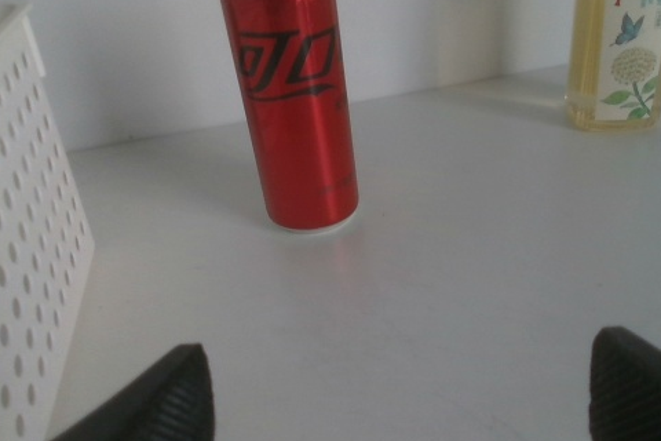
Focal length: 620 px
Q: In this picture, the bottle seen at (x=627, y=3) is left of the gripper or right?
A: right
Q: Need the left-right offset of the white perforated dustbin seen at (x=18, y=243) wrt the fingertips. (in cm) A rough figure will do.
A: left by 15
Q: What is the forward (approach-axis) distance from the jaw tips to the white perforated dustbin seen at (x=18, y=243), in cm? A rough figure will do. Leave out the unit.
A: 14
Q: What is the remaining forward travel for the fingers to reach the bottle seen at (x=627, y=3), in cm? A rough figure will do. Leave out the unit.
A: 31
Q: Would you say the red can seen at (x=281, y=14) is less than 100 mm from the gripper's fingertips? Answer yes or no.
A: no
